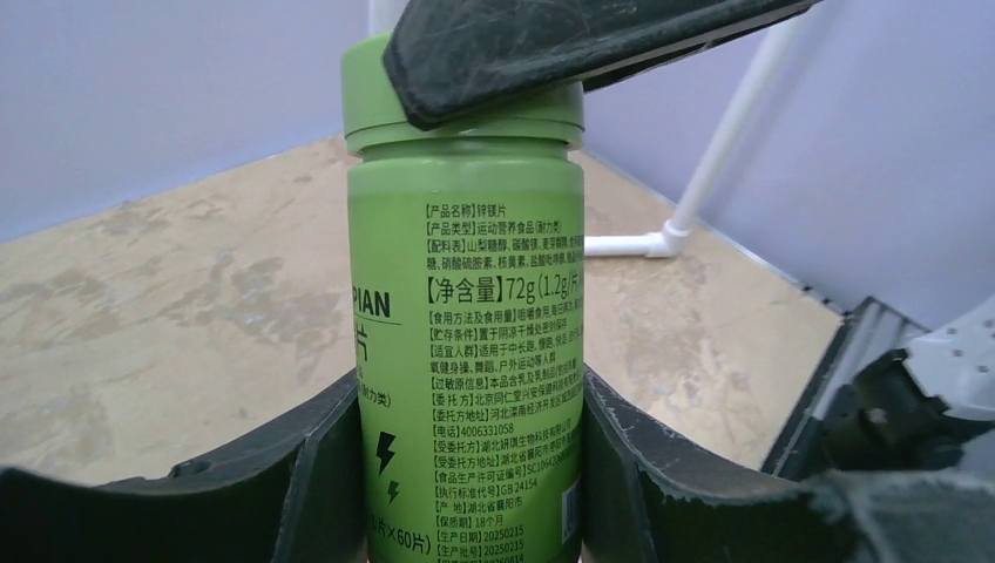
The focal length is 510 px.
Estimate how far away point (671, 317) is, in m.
0.619
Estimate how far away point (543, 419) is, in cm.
9.5
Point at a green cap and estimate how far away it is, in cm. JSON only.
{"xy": [543, 116], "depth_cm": 8.8}
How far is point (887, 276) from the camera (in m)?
0.676
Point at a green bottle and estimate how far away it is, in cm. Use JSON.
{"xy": [467, 188], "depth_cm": 8.4}
